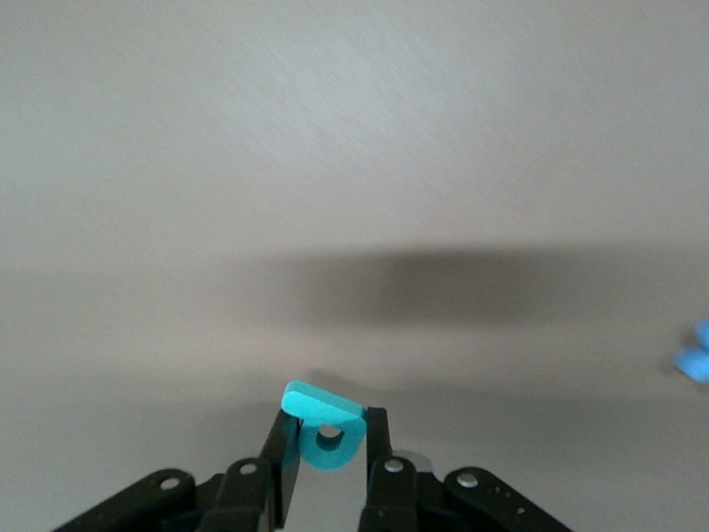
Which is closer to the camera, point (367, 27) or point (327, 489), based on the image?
point (367, 27)

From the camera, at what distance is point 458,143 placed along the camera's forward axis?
157 millimetres

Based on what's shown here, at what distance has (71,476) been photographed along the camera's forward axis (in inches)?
7.98

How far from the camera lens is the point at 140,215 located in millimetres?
175

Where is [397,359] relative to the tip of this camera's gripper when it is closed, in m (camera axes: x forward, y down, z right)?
(0.011, -0.026, 0.026)

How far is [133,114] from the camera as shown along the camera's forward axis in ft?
0.549

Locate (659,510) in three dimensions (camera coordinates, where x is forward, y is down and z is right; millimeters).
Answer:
(177, 99, 125)

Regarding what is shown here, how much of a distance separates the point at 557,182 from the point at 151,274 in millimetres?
165

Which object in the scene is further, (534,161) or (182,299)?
(182,299)

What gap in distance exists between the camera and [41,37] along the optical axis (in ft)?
0.543

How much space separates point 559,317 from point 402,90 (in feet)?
0.344

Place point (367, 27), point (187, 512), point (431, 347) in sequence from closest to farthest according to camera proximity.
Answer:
1. point (187, 512)
2. point (367, 27)
3. point (431, 347)

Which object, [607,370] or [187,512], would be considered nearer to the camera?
[187,512]

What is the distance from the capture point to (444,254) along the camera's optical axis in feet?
0.544

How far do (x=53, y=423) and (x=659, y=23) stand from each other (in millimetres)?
293

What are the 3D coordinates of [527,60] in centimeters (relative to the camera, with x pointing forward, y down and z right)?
(15.0, -7.4, 6.0)

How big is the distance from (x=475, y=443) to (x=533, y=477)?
0.093 ft

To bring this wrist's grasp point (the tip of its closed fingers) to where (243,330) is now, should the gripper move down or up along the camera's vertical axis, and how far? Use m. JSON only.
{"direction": "up", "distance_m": 0.037}

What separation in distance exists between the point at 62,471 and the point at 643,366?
0.261 meters

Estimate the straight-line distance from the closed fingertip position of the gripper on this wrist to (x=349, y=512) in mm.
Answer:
54

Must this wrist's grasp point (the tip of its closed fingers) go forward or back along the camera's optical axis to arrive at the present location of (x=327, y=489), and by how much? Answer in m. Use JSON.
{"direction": "forward", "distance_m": 0.026}

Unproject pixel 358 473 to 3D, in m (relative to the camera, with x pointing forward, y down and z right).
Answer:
(0.187, 0.089, 0.000)

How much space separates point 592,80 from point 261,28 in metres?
0.120

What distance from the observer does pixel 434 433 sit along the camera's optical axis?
0.591 ft

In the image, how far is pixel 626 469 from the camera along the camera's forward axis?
0.574ft

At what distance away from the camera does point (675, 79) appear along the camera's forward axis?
5.75 inches

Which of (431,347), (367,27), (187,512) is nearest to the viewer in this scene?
(187,512)
